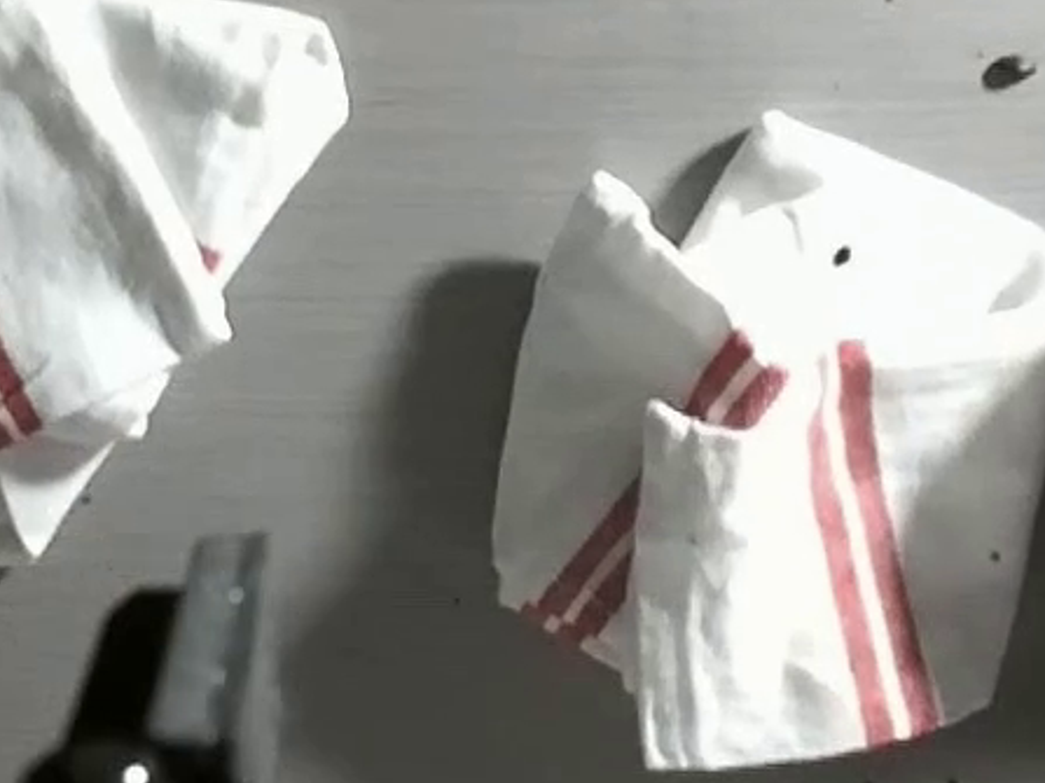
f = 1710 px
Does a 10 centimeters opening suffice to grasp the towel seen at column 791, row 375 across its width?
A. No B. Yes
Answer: A
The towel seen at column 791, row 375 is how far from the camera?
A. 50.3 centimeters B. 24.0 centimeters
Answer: A
